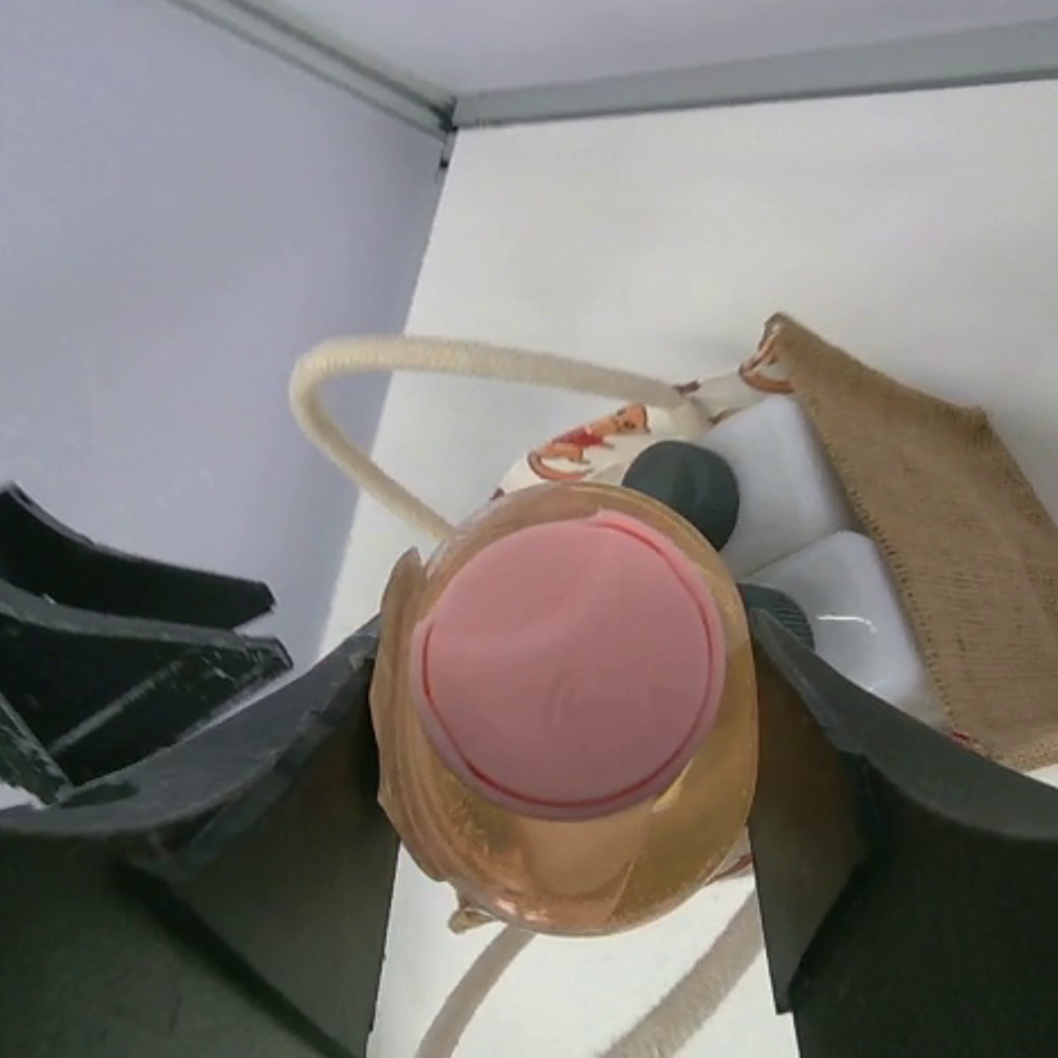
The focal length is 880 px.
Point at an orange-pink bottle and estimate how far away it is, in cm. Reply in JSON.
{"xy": [566, 724], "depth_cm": 9.6}
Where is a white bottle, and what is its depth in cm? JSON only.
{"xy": [837, 582], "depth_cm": 22.2}
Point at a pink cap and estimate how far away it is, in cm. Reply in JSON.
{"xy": [570, 645], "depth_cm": 9.9}
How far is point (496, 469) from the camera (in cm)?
58.8
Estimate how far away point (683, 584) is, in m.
0.10
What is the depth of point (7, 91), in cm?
55.4
